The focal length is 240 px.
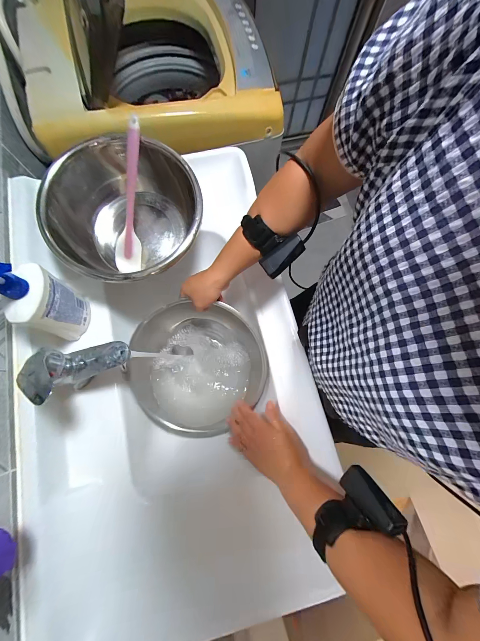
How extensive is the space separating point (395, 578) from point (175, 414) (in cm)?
39.1

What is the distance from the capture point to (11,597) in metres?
0.31

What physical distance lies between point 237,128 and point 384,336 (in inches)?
23.82

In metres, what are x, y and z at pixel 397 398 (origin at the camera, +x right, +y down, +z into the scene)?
(0.119, 0.059, 0.183)

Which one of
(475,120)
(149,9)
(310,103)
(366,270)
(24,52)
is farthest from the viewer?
(310,103)

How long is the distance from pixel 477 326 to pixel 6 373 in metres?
0.56

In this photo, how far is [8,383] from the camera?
0.37 m

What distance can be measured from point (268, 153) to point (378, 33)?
17.52 inches

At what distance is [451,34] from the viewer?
0.481 feet

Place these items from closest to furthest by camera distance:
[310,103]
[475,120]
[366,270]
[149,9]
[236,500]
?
[475,120] → [366,270] → [236,500] → [149,9] → [310,103]

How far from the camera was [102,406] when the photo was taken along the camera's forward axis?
45.7cm

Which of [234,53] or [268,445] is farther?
[234,53]

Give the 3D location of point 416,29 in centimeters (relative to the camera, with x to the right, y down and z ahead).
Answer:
(11.8, -19.5, 16.2)

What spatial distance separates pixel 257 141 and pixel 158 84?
536 millimetres

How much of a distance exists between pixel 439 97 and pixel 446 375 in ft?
0.58

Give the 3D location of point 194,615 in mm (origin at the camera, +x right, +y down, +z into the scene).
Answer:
(-62, 406, 335)

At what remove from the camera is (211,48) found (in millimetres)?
718

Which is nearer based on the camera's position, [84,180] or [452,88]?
[452,88]

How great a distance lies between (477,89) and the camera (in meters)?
0.14

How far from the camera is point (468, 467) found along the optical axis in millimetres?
145

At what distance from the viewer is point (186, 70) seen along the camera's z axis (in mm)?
794

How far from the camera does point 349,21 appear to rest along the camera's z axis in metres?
1.00

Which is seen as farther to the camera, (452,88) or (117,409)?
(117,409)
